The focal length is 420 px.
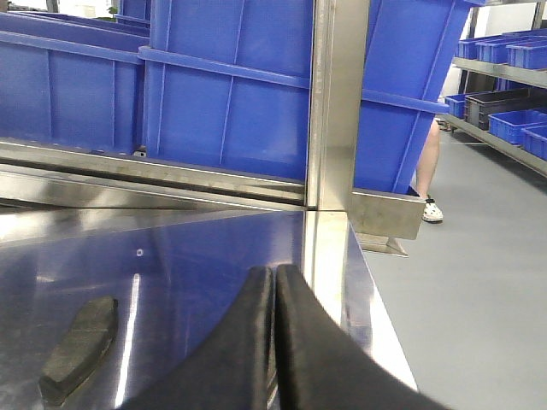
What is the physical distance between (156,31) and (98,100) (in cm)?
15.8

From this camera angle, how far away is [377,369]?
0.071 m

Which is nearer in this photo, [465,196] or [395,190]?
[395,190]

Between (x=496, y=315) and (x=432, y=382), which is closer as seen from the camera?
(x=432, y=382)

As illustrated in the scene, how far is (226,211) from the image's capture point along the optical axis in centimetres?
62.7

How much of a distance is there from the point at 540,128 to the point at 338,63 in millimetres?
3116

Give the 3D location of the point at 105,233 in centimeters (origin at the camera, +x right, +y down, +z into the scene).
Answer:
(-21.6, 5.6, 54.1)

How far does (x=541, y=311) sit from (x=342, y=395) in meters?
2.179

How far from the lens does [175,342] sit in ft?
1.176

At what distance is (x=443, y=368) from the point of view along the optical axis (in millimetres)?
1524

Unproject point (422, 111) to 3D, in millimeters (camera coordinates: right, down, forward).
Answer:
(239, -127, 682)

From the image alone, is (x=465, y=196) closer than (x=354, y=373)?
No

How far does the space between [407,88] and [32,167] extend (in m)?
0.591

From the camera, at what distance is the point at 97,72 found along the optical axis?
67.0 cm

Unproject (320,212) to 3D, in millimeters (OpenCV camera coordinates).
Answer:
(69, 33, 630)

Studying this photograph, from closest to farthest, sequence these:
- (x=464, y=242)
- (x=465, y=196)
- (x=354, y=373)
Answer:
1. (x=354, y=373)
2. (x=464, y=242)
3. (x=465, y=196)

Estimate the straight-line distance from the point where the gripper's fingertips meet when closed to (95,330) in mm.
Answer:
288

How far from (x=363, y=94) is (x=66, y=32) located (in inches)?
26.61

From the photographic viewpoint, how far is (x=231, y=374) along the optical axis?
67mm

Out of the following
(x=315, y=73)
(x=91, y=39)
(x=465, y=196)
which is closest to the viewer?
(x=315, y=73)

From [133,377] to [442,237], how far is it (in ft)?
7.715

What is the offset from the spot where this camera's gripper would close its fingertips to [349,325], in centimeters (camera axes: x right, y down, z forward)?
(6.8, 9.3, 26.1)

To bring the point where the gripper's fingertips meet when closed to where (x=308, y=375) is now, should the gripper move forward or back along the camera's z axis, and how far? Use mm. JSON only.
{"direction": "back", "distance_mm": 53}

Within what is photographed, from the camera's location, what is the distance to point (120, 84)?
68.0cm

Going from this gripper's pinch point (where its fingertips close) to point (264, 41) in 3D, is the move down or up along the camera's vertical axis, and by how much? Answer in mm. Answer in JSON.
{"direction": "up", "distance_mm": 254}

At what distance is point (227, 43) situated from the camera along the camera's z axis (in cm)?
63.3

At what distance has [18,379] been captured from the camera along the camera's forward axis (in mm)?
311
